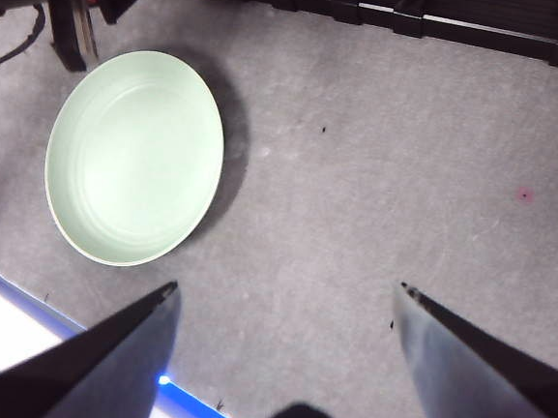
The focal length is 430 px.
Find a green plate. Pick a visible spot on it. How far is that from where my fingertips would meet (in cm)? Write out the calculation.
Where the fingertips would meet: pixel (298, 313), depth ≈ 12.3 cm
Green plate: pixel (133, 157), depth ≈ 43.0 cm
Forward = object depth − fingertip depth = 43.0 − 12.3 = 30.7 cm
Right of the fingertips ≈ -15.9 cm
Down from the fingertips ≈ -8.0 cm
Distance = √(forward² + right² + down²) = √(30.7² + (-15.9)² + (-8.0)²) = 35.5 cm
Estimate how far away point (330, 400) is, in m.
0.341
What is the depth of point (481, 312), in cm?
31.1
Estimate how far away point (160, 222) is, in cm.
41.0
